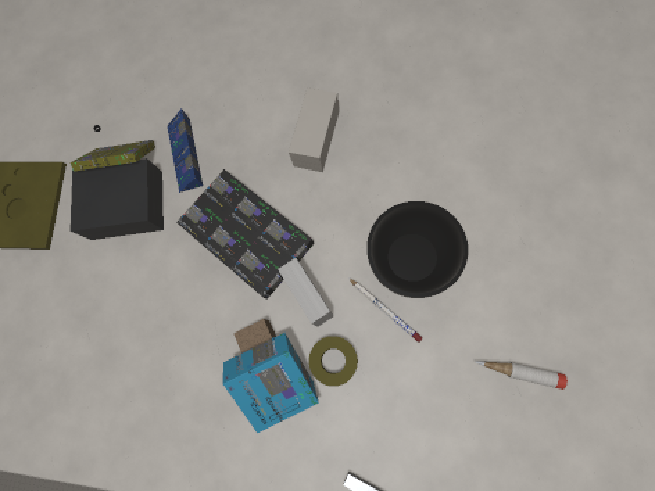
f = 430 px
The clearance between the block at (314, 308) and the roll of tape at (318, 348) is 1.8 cm.
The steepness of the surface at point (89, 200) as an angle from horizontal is 0°.
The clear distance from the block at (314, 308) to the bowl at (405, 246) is 7.2 cm.
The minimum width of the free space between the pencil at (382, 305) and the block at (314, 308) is 4.5 cm.
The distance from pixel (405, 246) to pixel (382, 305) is 8.9 cm.
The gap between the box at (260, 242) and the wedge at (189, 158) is 2.2 cm.
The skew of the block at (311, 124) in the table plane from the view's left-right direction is 76°.
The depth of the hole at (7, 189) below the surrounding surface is 0.5 cm.
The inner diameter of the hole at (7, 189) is 1.9 cm.
